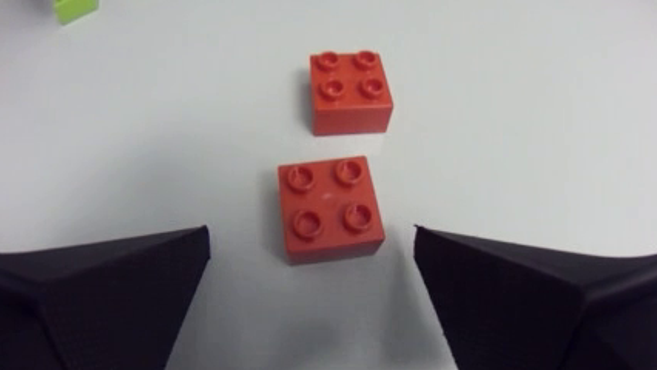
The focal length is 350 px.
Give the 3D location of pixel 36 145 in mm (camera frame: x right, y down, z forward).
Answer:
(-157, -16, 140)

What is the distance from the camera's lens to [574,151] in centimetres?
15.3

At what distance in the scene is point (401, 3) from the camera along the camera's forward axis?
0.198m

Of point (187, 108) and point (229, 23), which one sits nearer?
point (187, 108)

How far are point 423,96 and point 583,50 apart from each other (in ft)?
0.509

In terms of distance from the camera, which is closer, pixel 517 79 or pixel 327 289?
pixel 327 289

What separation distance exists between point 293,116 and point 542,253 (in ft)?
0.385

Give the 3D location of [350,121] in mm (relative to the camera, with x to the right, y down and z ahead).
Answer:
(9, -26, 142)

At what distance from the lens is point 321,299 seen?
12.0 centimetres

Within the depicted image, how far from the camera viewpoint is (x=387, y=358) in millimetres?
111

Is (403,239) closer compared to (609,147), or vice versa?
(403,239)

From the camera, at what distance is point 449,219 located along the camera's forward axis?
0.135 m

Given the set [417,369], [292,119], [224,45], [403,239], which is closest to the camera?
[417,369]

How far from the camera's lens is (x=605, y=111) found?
16.9 cm

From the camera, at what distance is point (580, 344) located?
1.61 inches

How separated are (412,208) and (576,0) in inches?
10.87

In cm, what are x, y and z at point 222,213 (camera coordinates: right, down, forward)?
(-4.1, 1.2, 13.2)

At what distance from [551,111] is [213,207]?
0.587 feet

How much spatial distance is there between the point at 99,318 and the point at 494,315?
0.268ft

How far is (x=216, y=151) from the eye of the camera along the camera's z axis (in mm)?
144

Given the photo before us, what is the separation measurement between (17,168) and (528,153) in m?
0.264

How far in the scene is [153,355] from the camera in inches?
2.90

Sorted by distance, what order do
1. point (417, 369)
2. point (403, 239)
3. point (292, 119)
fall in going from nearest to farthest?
point (417, 369)
point (403, 239)
point (292, 119)
